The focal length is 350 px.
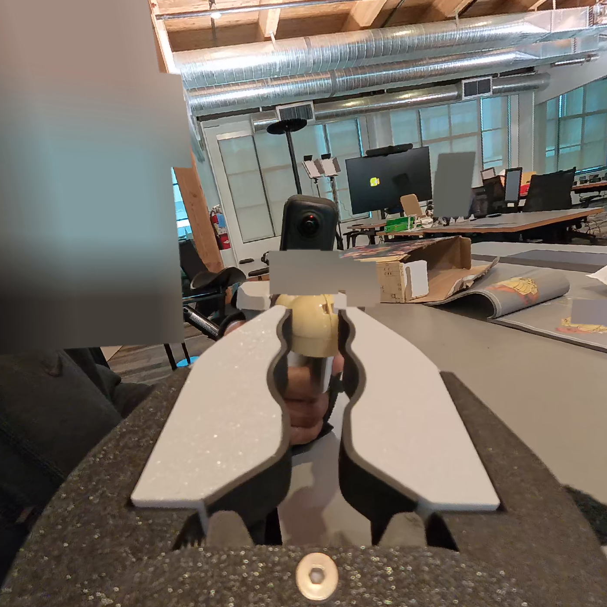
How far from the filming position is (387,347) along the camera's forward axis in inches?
4.03

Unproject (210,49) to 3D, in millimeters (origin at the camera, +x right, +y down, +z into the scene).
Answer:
(-1063, -2907, 4426)

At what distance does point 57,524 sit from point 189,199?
3318 millimetres

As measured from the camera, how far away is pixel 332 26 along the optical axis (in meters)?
5.006

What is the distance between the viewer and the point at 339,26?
5036 millimetres

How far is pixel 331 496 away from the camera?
0.214 meters

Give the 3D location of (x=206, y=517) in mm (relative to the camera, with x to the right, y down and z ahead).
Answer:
(-17, 39, 60)

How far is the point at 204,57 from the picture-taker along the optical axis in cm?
439.4

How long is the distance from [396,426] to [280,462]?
1.06 inches

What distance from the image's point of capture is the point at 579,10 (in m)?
5.053

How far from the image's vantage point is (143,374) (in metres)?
2.872

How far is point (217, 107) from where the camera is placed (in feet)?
17.048

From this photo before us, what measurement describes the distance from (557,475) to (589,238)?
5.617 m

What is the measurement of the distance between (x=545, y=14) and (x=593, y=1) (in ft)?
2.227

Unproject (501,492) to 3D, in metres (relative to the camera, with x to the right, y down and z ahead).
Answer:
(0.037, 0.036, 0.061)

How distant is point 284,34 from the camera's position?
4945 millimetres
